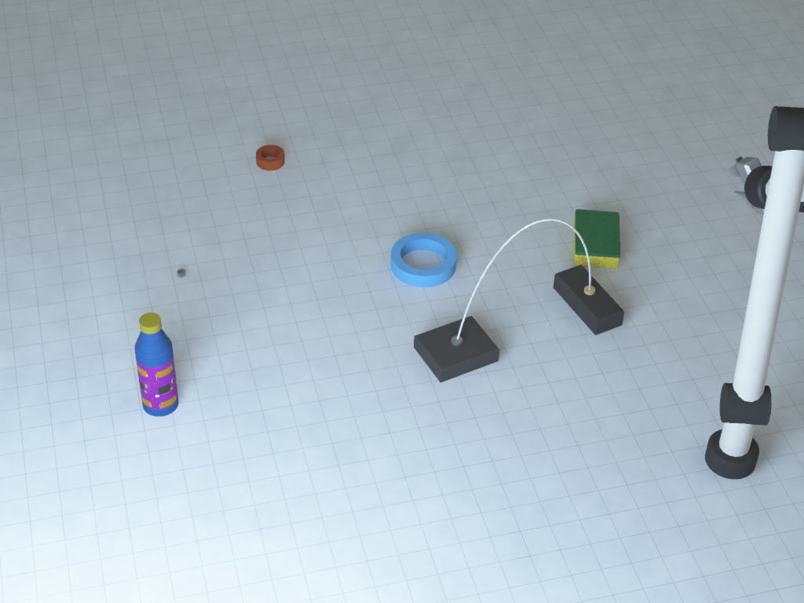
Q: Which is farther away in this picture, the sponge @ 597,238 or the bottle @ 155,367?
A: The sponge.
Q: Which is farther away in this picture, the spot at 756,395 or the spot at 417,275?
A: The spot at 417,275.
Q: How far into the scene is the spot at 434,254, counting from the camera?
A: Roughly 2.41 m.
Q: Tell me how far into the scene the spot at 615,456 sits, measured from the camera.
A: Roughly 2.10 m.
